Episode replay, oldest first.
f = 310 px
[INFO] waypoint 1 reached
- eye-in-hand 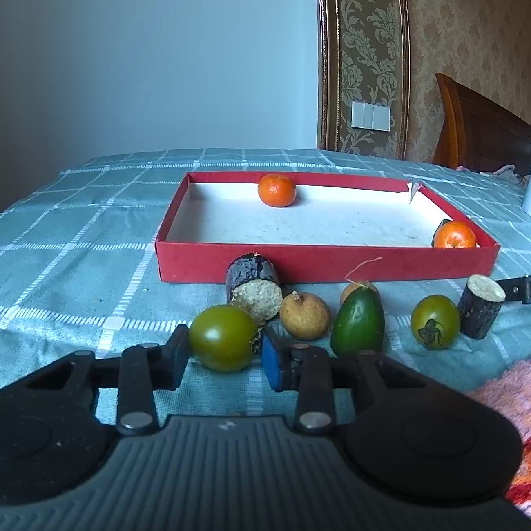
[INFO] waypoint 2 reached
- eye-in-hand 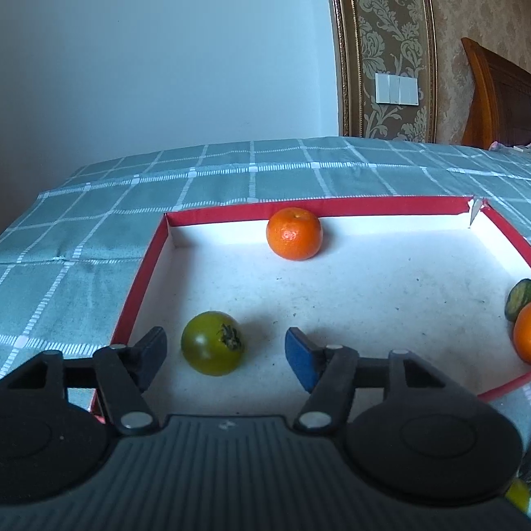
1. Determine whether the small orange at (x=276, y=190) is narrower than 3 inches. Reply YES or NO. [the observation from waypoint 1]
YES
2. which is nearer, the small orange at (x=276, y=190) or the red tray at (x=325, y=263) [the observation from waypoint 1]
The red tray
